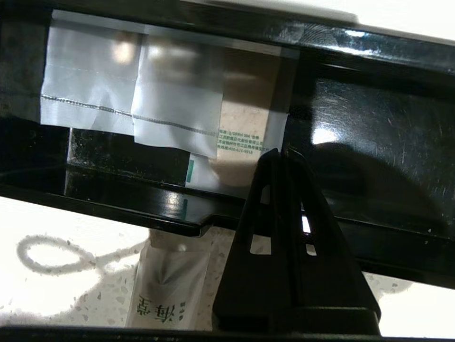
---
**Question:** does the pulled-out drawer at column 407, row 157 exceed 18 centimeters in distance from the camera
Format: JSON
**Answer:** {"value": false}

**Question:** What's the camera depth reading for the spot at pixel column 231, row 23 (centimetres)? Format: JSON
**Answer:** {"value_cm": 10.1}

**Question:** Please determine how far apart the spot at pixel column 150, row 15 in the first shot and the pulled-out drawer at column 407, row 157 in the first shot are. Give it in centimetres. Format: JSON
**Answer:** {"value_cm": 12.0}

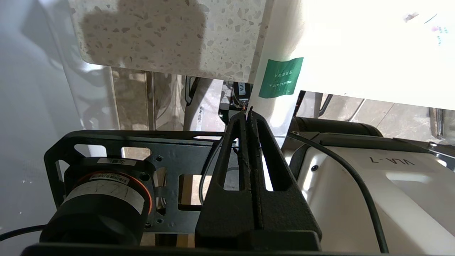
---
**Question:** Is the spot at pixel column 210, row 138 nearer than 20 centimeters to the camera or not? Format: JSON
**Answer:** {"value": false}

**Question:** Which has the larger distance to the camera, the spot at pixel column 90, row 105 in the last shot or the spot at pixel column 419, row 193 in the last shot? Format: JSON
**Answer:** {"value": "spot at pixel column 90, row 105 in the last shot"}

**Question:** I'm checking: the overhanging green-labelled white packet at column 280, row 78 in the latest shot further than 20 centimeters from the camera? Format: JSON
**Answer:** {"value": false}

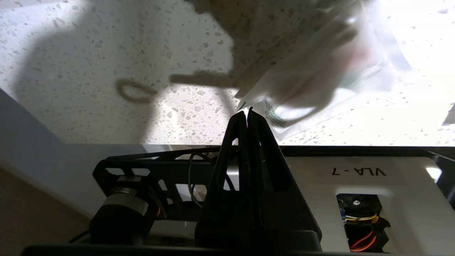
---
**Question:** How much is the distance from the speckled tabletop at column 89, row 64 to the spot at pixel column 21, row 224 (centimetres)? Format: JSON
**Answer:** {"value_cm": 124.6}

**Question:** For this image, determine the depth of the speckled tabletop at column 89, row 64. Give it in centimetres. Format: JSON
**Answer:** {"value_cm": 16.6}

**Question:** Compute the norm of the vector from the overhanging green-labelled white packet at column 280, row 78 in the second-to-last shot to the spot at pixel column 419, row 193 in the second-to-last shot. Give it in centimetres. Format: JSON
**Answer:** {"value_cm": 25.8}

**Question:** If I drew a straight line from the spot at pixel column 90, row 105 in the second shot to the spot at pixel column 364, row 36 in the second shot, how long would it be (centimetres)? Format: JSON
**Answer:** {"value_cm": 45.7}

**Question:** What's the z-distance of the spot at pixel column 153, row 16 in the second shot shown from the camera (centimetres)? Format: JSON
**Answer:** {"value_cm": 13.9}

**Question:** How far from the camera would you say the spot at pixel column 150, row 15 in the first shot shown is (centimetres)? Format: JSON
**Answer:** {"value_cm": 10.6}

